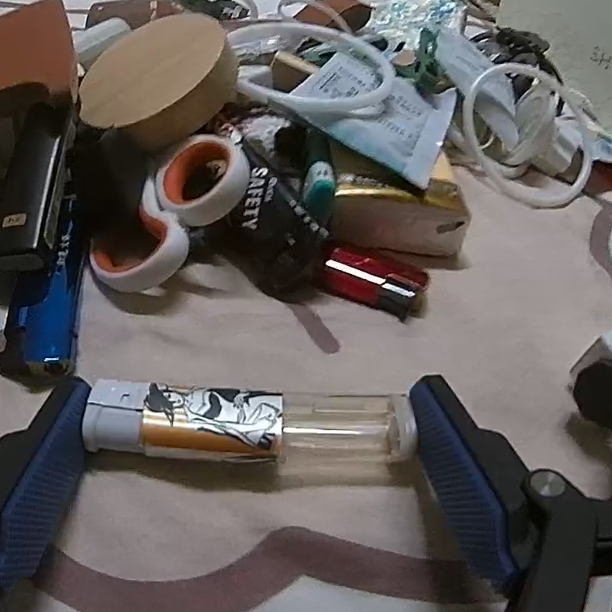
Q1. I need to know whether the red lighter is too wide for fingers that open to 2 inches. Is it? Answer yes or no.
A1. No

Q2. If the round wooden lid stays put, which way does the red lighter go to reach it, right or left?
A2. Left

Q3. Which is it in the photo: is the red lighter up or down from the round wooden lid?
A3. Down

